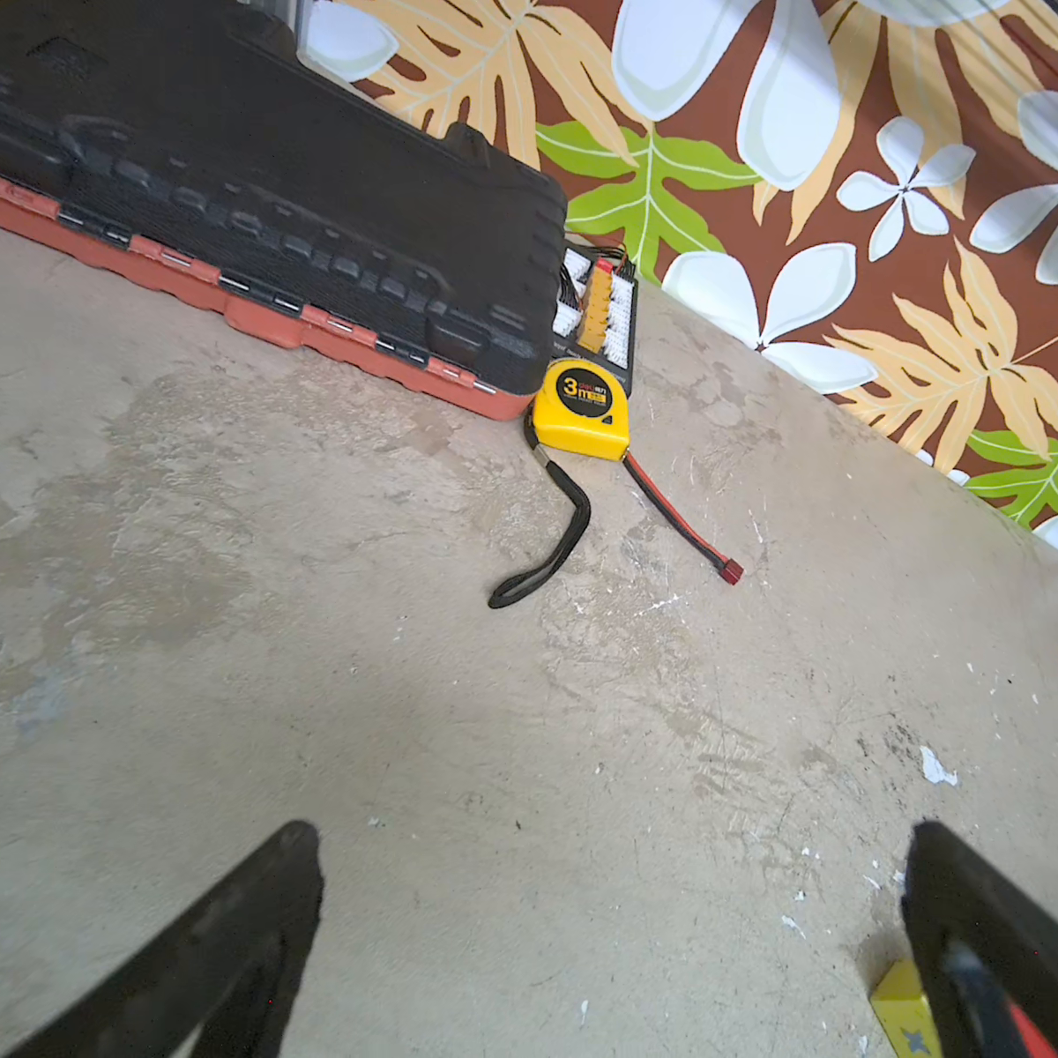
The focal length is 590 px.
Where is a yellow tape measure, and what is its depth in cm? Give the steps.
Position in the image: (577, 406)
Opposite edges: (575, 452), (593, 363)
Span in the image = √((593 - 575)² + (452 - 363)²) = 91 px
Actual span ≈ 5.5 cm
Distance from the camera = focal length · actual span / span in the image = 590 · 5.5 / 91 = 35.7 cm
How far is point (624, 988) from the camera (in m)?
0.219
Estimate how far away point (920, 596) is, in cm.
46.1
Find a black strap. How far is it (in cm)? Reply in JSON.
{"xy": [519, 585], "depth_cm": 28.4}
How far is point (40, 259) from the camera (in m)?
0.260
